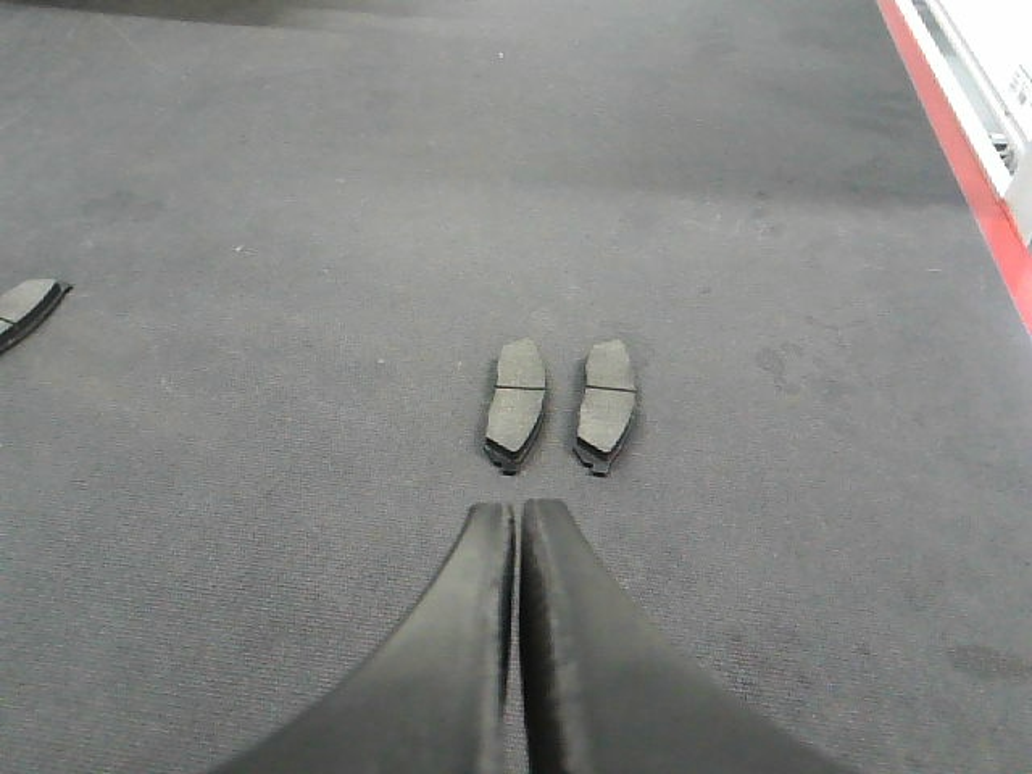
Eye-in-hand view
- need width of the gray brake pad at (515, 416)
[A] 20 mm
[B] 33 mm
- [B]
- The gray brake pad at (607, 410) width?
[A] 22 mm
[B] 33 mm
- [B]
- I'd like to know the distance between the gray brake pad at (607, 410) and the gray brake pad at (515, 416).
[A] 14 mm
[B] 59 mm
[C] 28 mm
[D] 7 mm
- [B]
